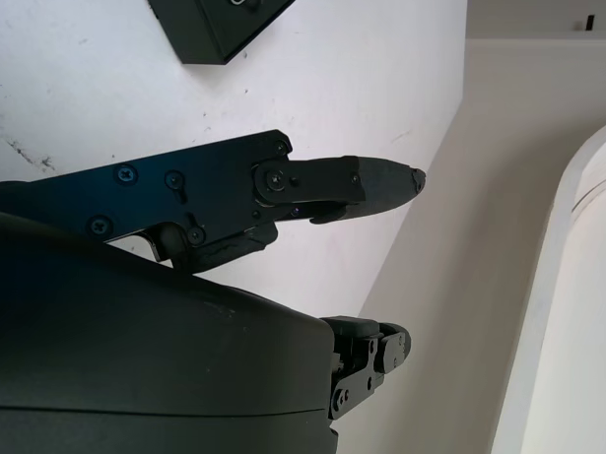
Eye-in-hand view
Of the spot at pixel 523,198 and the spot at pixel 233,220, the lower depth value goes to the spot at pixel 233,220.
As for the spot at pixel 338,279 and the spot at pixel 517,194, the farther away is the spot at pixel 517,194.
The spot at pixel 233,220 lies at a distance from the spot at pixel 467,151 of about 80.2 cm.
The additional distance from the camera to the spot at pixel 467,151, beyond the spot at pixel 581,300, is 19.5 cm.
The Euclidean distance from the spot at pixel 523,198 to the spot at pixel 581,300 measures 20.4 cm.
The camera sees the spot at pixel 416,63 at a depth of 56.5 cm.
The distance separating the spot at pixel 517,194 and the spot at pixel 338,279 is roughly 42.3 cm.
